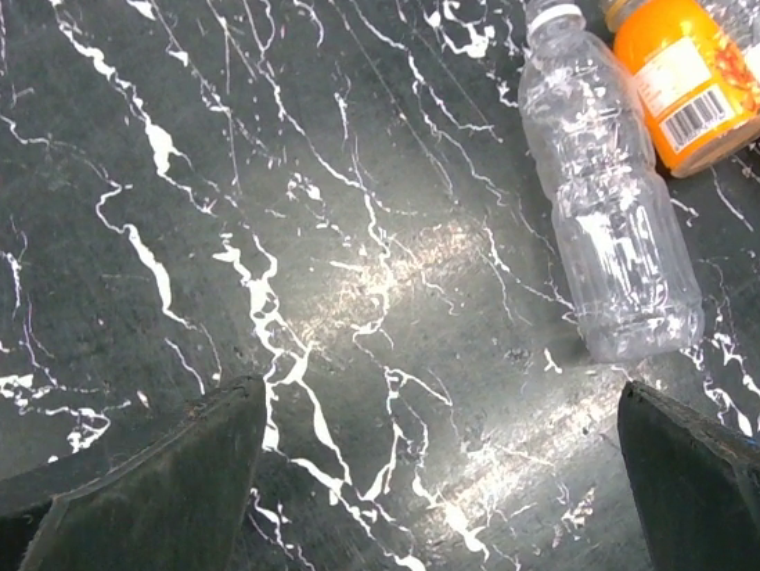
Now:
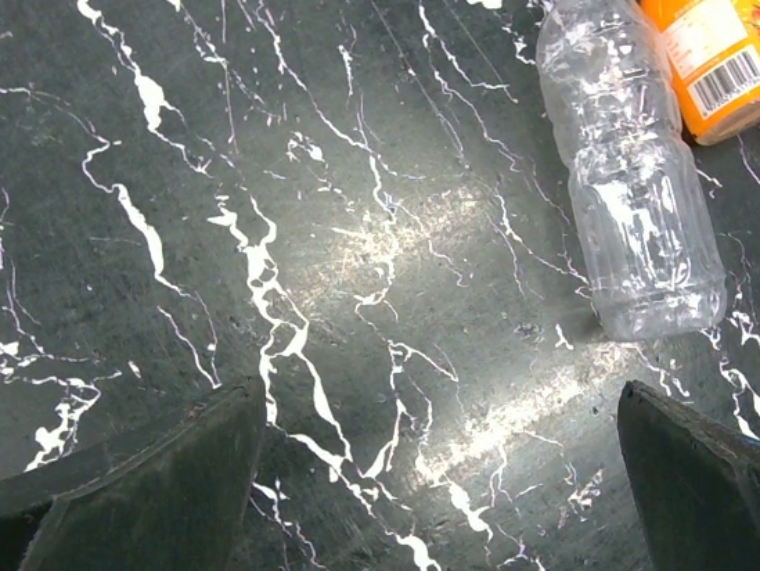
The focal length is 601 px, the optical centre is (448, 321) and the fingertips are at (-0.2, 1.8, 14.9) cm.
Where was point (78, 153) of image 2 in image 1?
[92, 196]
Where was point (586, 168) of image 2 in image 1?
[568, 201]
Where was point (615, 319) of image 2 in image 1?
[600, 342]
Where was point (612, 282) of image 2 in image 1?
[596, 307]
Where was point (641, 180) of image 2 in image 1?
[620, 211]
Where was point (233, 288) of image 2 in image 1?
[236, 320]
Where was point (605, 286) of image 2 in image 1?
[590, 311]
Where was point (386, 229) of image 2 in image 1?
[381, 262]
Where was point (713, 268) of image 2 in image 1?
[690, 290]
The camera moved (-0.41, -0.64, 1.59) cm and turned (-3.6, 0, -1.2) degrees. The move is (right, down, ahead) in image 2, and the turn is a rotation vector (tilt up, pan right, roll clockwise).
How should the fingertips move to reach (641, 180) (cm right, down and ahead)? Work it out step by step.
In image 1: (620, 211)
Lens distortion: small, but there's too little parallax to triangulate reliably
Depth by eye: about 28.5 cm
Right of the camera = (x - centre x) * depth / focal length = (641 - 448) * 28.5 / 601 = 9.2 cm
Down from the camera = (y - centre y) * depth / focal length = (180 - 321) * 28.5 / 601 = -6.7 cm
Offset = (right, down, depth) - fingertips = (9.2, -6.7, 28.5) - (-0.2, 1.8, 14.9) = (9.4, -8.5, 13.6) cm
Between the fingers? no
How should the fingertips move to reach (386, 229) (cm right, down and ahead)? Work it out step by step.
In image 1: (381, 262)
Lens distortion: small
Without the rotation = (381, 262) rotated by (3.6, 0, 1.2) degrees = (382, 222)
Shift in y = 222 - 229 = -7 px, too small to triangulate
Depth by eye: about 31.5 cm
Right of the camera = (x - centre x) * depth / focal length = (386 - 448) * 31.5 / 601 = -3.2 cm
Down from the camera = (y - centre y) * depth / focal length = (229 - 321) * 31.5 / 601 = -4.8 cm
Offset = (right, down, depth) - fingertips = (-3.2, -4.8, 31.5) - (-0.2, 1.8, 14.9) = (-3.0, -6.6, 16.6) cm
Between the fingers? no
